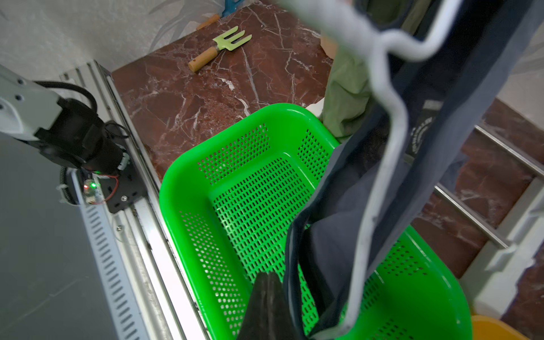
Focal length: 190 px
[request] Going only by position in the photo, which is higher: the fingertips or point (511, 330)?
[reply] the fingertips
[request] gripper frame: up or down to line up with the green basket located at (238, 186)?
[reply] down
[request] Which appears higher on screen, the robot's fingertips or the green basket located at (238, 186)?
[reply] the green basket located at (238, 186)
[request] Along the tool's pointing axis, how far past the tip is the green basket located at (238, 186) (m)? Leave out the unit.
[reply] 0.26
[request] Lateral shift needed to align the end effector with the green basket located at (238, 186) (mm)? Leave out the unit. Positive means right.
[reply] -55
